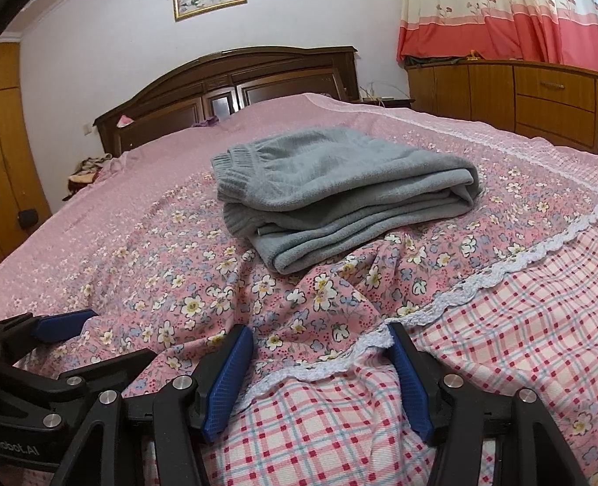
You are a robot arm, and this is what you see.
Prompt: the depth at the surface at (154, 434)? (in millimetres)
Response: It's about 48 millimetres away.

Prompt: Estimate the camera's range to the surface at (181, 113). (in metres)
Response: Approximately 1.762 metres.

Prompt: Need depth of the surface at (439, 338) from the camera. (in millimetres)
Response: About 90 millimetres from the camera.

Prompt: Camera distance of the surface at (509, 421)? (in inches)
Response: Maybe 1.8 inches.

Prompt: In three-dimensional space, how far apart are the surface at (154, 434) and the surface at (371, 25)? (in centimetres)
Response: 283.9 centimetres or so.

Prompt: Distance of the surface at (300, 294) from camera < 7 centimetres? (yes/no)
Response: No

